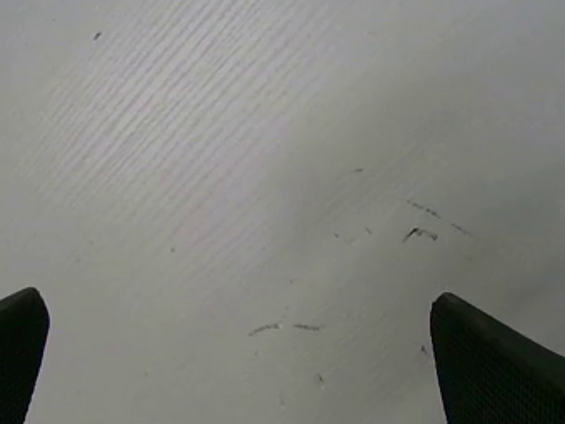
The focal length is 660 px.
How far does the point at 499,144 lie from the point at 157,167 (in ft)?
0.511

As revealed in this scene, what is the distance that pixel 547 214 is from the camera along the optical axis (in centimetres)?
28.6

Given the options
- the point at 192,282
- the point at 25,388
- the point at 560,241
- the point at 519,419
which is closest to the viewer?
the point at 519,419

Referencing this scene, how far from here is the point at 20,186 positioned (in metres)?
0.324

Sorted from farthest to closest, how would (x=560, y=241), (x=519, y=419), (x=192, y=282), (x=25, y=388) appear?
1. (x=192, y=282)
2. (x=560, y=241)
3. (x=25, y=388)
4. (x=519, y=419)

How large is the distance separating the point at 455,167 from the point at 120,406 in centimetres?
20.4

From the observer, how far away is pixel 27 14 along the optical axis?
1.021 ft

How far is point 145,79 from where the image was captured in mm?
306

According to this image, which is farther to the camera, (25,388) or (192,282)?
(192,282)

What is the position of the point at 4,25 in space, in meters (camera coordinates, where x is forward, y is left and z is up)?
(0.314, 0.135, 0.090)

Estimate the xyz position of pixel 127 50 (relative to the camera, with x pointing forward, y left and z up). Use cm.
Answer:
(30.6, 7.3, 7.5)

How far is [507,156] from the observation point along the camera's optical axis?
0.286 m

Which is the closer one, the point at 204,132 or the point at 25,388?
the point at 25,388

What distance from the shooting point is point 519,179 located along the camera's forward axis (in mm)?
286

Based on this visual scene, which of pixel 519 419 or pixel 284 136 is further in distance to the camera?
pixel 284 136

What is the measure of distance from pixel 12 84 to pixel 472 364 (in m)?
0.274

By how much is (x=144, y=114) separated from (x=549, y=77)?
18.1 cm

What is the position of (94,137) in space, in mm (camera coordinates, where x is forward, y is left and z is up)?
(314, 91, 36)

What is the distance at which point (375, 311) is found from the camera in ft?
0.996

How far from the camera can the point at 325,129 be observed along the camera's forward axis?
296 mm

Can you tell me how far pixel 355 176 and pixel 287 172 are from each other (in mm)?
31

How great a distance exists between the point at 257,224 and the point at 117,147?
77 mm

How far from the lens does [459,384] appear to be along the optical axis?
12.9 centimetres
